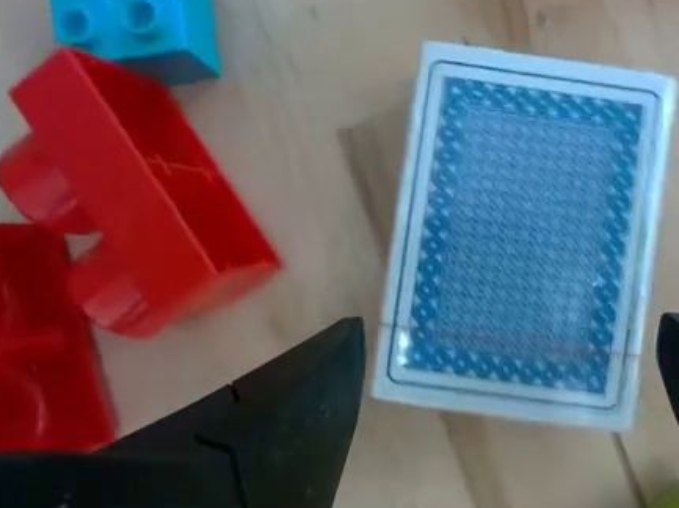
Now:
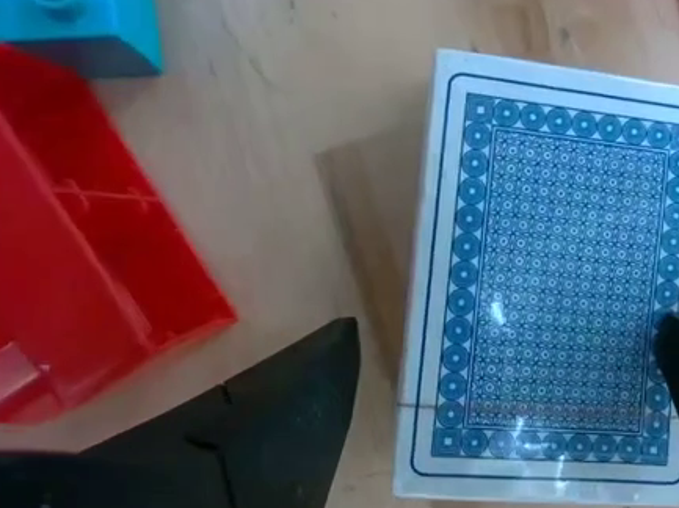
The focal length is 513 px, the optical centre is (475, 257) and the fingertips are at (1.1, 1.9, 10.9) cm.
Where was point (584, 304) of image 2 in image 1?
[538, 253]
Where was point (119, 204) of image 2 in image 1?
[192, 175]
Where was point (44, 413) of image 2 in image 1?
[148, 330]
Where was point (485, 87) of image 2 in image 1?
[459, 71]
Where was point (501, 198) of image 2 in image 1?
[470, 162]
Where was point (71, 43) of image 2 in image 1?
[154, 58]
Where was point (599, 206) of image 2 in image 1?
[554, 171]
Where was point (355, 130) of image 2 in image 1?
[368, 108]
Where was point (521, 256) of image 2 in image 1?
[485, 210]
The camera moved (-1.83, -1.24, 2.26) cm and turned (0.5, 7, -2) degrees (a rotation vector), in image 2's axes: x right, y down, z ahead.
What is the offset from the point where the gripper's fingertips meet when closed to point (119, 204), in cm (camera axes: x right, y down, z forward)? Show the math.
Same point in image 1: (192, 175)
Lens distortion: small
Corrected for the turn = (192, 175) rotated by (-0.5, -7, 2) degrees = (108, 161)
Disparity in y = 161 - 204 = -43 px
Pixels from centre = 161 - 257 = -96 px
Depth = (focal length * move down - pixels from centre * move ahead) / disparity = (513 * (-1.24) - (-96) * 2.26) / (-43) = (-636.12 - (-216.96)) / (-43) = -419.16 / (-43) = 9.7 cm
Right of the camera = (x - centre x) * depth / focal length = (119 - 475) * 9.7 / 513 = -6.7 cm
Down from the camera = (y - centre y) * depth / focal length = (204 - 257) * 9.7 / 513 = -1.0 cm
Offset = (right, down, depth) - fingertips = (-6.7, -1.0, 9.7) - (1.1, 1.9, 10.9) = (-7.8, -2.9, -1.2) cm
Between the fingers? no
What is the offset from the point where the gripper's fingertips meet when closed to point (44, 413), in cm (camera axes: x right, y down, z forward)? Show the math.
Same point in image 1: (148, 330)
Lens distortion: small
Corrected for the turn = (148, 330) rotated by (-0.5, -7, 2) degrees = (49, 328)
Disparity in y = 328 - 413 = -85 px
Pixels from centre = 328 - 257 = 71 px
Depth = (focal length * move down - pixels from centre * move ahead) / disparity = (513 * (-1.24) - 71 * 2.26) / (-85) = (-636.12 - 160.46) / (-85) = -796.58 / (-85) = 9.4 cm
Right of the camera = (x - centre x) * depth / focal length = (44 - 475) * 9.4 / 513 = -7.9 cm
Down from the camera = (y - centre y) * depth / focal length = (413 - 257) * 9.4 / 513 = 2.9 cm
Offset = (right, down, depth) - fingertips = (-7.9, 2.9, 9.4) - (1.1, 1.9, 10.9) = (-9.0, 1.0, -1.5) cm
Between the fingers? no
